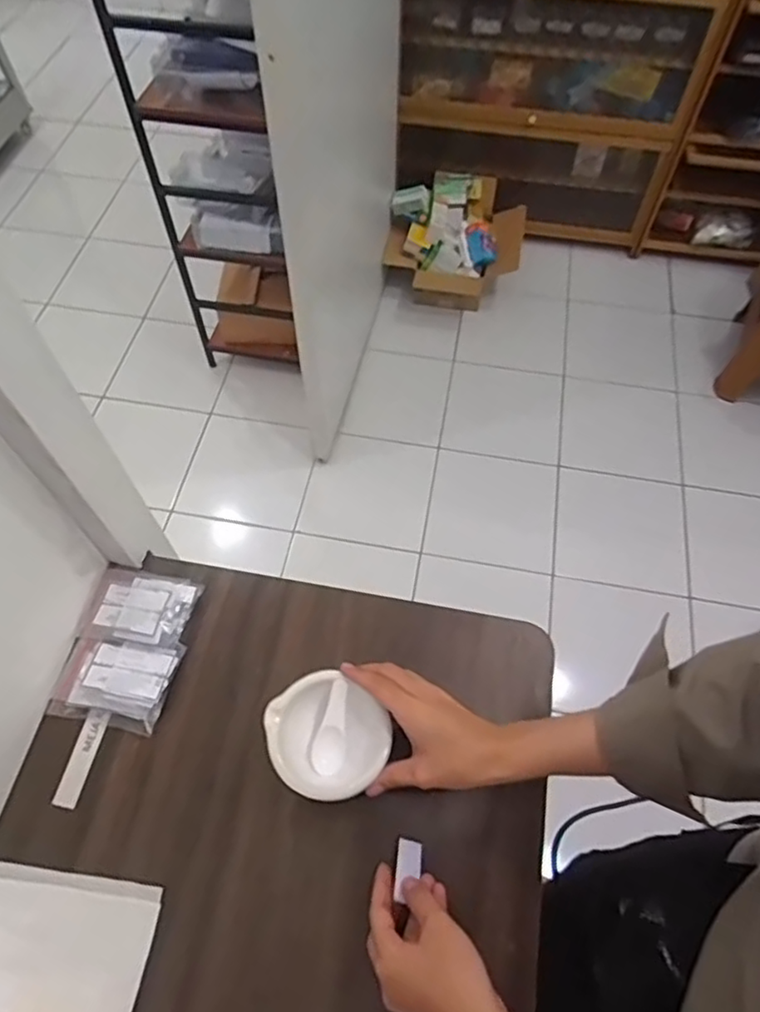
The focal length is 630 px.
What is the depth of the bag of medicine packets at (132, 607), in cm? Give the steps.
Edge pixels: (91, 602), (189, 619)
True size ≈ 9.5 cm
Apparent size = √((189 − 91)² + (619 − 602)²) = 99 px
Depth = focal length × true size / apparent size = 630 × 9.5 / 99 = 60.5 cm
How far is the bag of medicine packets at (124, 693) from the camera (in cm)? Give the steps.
Edge pixels: (64, 668), (168, 691)
True size ≈ 9.7 cm
Apparent size = √((168 − 64)² + (691 − 668)²) = 107 px
Depth = focal length × true size / apparent size = 630 × 9.7 / 107 = 57.1 cm
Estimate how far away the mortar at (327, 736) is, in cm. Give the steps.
Edge pixels: (327, 669), (328, 803)
True size ≈ 11.3 cm
Apparent size = √((328 − 327)² + (803 − 669)²) = 134 px
Depth = focal length × true size / apparent size = 630 × 11.3 / 134 = 53.1 cm
